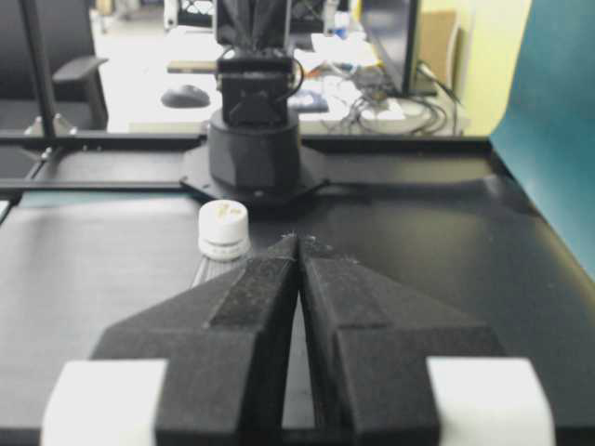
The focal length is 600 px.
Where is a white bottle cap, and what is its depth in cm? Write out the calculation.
Location: (224, 239)
Edge pixels: (224, 200), (224, 260)
Span in pixels = 260 - 200 = 60 px
Actual span ≈ 3.3 cm
Depth = focal length * actual span / span in pixels = 600 * 3.3 / 60 = 33.0 cm
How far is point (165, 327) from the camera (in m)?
0.089
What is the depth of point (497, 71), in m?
1.843
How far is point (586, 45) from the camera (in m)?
0.591
